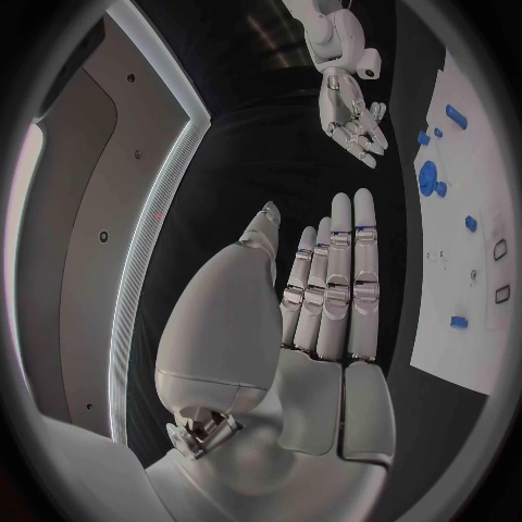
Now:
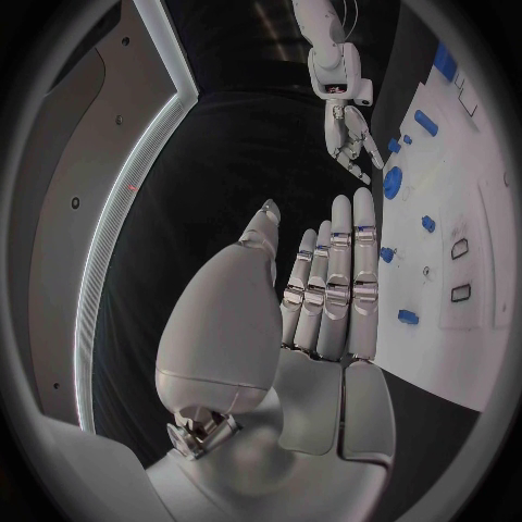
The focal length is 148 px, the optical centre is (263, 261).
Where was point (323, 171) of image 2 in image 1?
[349, 173]
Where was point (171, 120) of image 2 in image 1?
[188, 146]
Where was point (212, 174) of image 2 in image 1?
[237, 194]
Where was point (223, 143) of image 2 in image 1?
[243, 161]
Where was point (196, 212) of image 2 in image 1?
[225, 234]
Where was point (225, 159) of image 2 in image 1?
[248, 177]
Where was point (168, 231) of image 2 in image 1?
[197, 255]
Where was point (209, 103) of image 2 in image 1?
[222, 125]
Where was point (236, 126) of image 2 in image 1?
[254, 142]
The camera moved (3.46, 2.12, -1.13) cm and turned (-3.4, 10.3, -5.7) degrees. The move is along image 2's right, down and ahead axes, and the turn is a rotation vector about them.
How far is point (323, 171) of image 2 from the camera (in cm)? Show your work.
Match in image 1: (349, 173)
Lens distortion: too large to triangulate
Depth ≈ 63.8 cm
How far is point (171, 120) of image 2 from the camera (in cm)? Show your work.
Match in image 1: (188, 146)
Lens distortion: too large to triangulate
Depth ≈ 92.3 cm
